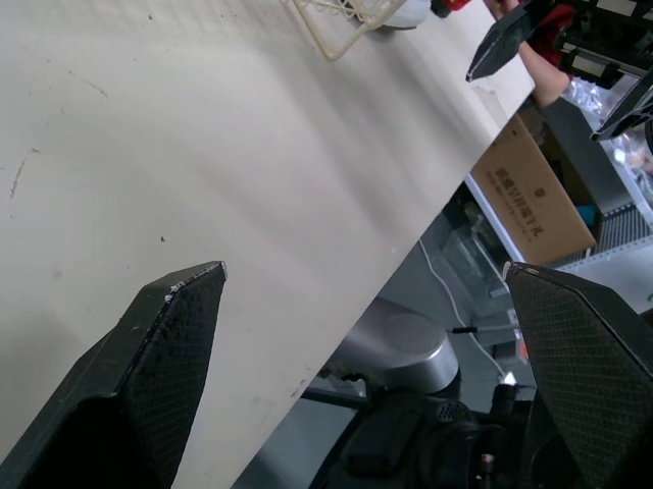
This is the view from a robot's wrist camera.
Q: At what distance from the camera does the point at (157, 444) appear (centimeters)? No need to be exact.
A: Approx. 6 centimeters.
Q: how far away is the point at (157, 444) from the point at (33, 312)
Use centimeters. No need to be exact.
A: Approx. 6 centimeters.
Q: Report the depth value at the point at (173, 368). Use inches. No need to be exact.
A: Approx. 3 inches.
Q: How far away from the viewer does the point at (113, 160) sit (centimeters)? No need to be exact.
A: Approx. 13 centimeters.
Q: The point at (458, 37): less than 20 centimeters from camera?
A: Nope.
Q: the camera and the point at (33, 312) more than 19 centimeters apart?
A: Nope.
